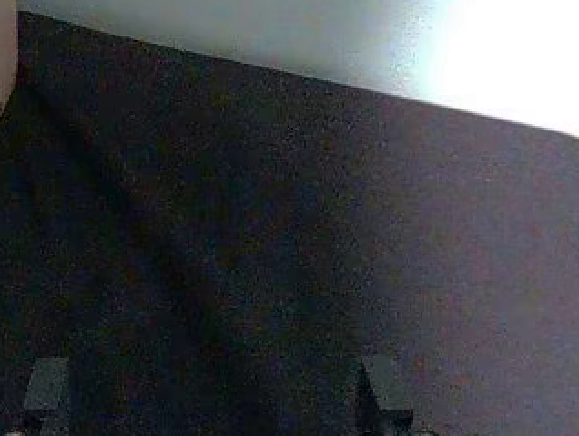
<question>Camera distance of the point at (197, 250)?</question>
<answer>28.6 cm</answer>
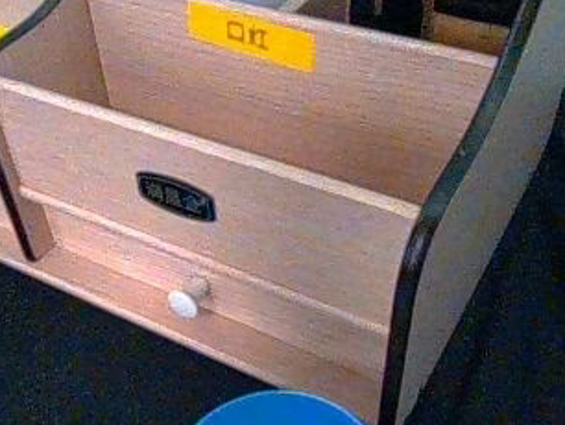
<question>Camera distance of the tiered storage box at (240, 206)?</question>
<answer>22.5 cm</answer>
